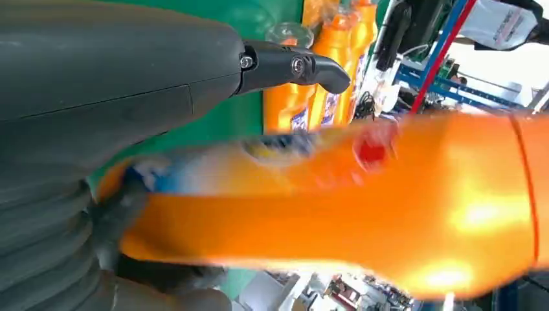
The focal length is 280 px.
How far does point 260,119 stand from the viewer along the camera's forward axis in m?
0.46

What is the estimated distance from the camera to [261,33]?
36.0 centimetres

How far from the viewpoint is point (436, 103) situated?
3.50m

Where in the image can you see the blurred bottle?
[362, 207]
